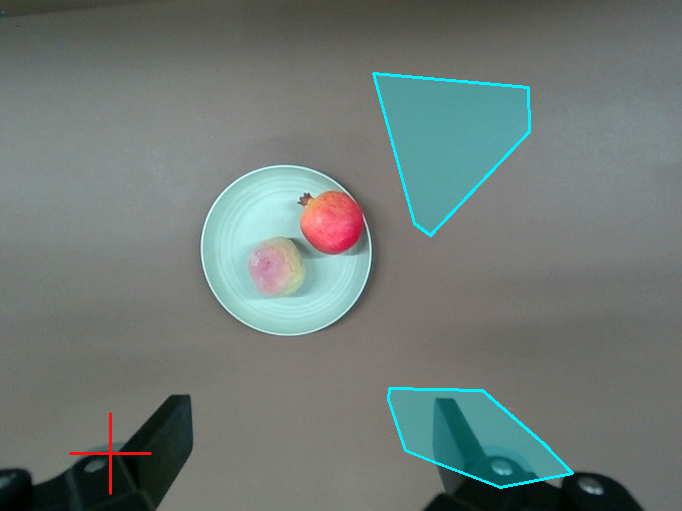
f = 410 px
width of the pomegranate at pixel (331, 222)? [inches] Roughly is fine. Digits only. 3
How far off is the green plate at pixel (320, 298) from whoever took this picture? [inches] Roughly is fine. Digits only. 22
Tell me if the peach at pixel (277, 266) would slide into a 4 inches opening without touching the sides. Yes.
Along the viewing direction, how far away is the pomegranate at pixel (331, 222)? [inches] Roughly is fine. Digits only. 19
